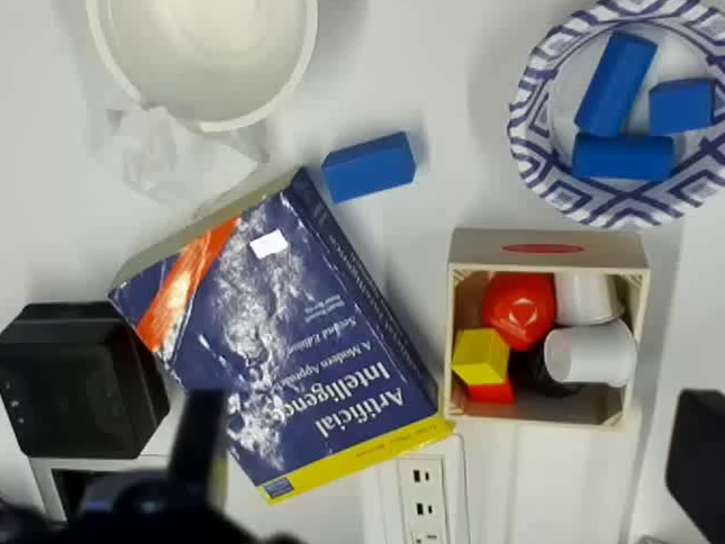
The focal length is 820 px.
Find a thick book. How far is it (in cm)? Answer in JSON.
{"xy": [284, 337], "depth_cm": 63.8}
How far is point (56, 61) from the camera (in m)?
0.609
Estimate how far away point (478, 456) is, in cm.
72.7
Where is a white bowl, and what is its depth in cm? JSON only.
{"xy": [204, 10], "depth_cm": 57.5}
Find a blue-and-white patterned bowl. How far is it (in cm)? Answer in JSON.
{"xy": [533, 134], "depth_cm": 55.8}
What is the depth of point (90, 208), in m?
0.663
